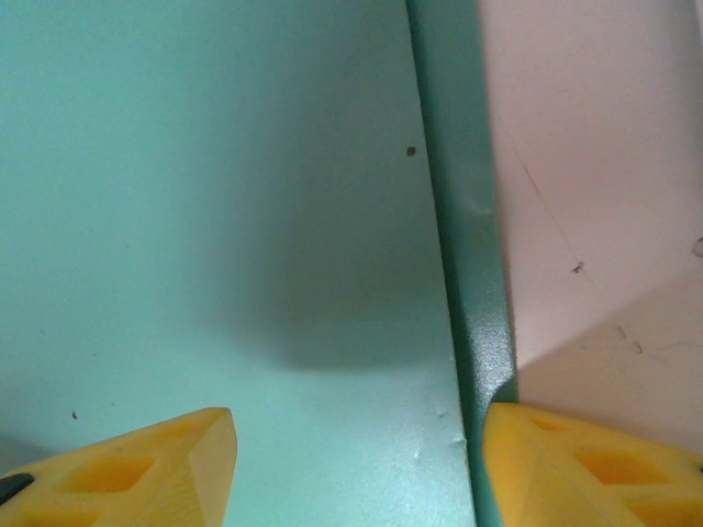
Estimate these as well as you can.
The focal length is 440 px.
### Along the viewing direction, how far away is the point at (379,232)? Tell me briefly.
The depth is 9.3 cm.

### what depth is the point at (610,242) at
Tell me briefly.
Around 7.2 cm.

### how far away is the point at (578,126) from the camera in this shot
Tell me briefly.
The point at (578,126) sits about 7.0 cm away.

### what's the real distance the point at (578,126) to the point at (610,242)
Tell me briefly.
Around 2.0 cm.

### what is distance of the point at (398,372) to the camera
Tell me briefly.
9.9 cm from the camera.

